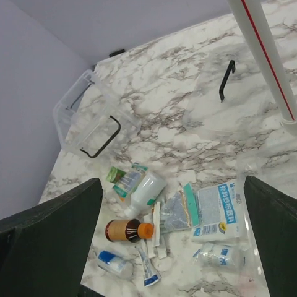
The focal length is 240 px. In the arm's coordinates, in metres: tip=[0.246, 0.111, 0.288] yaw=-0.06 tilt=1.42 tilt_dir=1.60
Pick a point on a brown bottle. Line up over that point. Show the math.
Brown bottle: at (124, 230)
Spot straight below the gripper: (280, 243)
Offset right in the picture ≈ -0.272 m
Offset up in the picture ≈ 0.044 m
Picture right, in the arm's axes = (cos(yaw), sin(yaw)) = (cos(-0.06), sin(-0.06)) = (0.998, -0.060)
Picture up, in the arm's axes = (-sin(yaw), cos(yaw)) = (0.060, 0.998)
Move = offset right × picture right + offset up × picture up = -0.272 × (0.998, -0.060) + 0.044 × (0.060, 0.998) = (-0.269, 0.060) m
Goal = tip + move = (0.246, 0.111) + (-0.269, 0.060) = (-0.023, 0.171) m
Distance to move = √((-0.269)² + 0.060²) = 0.276 m
Lined up to begin with (within 0.02 m)? 0.276 ≥ 0.02, so no
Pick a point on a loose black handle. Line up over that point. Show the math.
Loose black handle: at (224, 80)
Spot straight below the gripper: (280, 243)
Offset right in the picture ≈ -0.030 m
Offset up in the picture ≈ 0.293 m
Picture right, in the arm's axes = (cos(yaw), sin(yaw)) = (cos(-0.06), sin(-0.06)) = (0.998, -0.060)
Picture up, in the arm's axes = (-sin(yaw), cos(yaw)) = (0.060, 0.998)
Move = offset right × picture right + offset up × picture up = -0.030 × (0.998, -0.060) + 0.293 × (0.060, 0.998) = (-0.012, 0.294) m
Goal = tip + move = (0.246, 0.111) + (-0.012, 0.294) = (0.234, 0.405) m
Distance to move = √((-0.012)² + 0.294²) = 0.294 m
Lined up to begin with (within 0.02 m)? 0.294 ≥ 0.02, so no
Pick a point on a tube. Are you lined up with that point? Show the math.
Tube: at (146, 272)
Spot straight below the gripper: (280, 243)
Offset right in the picture ≈ -0.241 m
Offset up in the picture ≈ -0.028 m
Picture right, in the arm's axes = (cos(yaw), sin(yaw)) = (cos(-0.06), sin(-0.06)) = (0.998, -0.060)
Picture up, in the arm's axes = (-sin(yaw), cos(yaw)) = (0.060, 0.998)
Move = offset right × picture right + offset up × picture up = -0.241 × (0.998, -0.060) + (-0.028) × (0.060, 0.998) = (-0.242, -0.013) m
Goal = tip + move = (0.246, 0.111) + (-0.242, -0.013) = (0.004, 0.098) m
Distance to move = √((-0.242)² + (-0.013)²) = 0.242 m
Lined up (within 0.02 m)? 0.242 ≥ 0.02, so no
